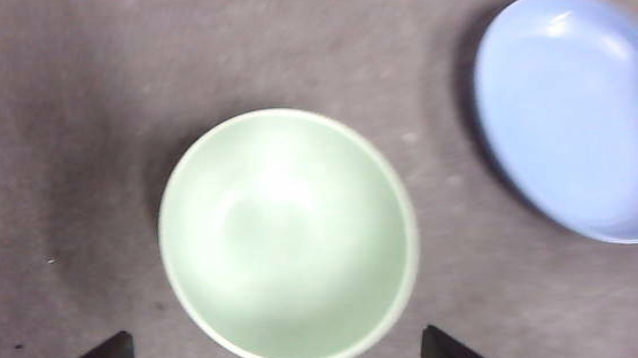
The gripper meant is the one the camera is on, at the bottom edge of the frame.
[INFO] the plate located at 570,104 from fingertips, gripper axes (centimetres; positive means right and up and forward): [22.3, 1.2, 30.3]
[INFO] the bowl located at 288,234 lateral displacement from the gripper axis (centimetres; use signs: + is right): 0.5
[INFO] the bowl located at 288,234 camera range (centimetres): 32.2
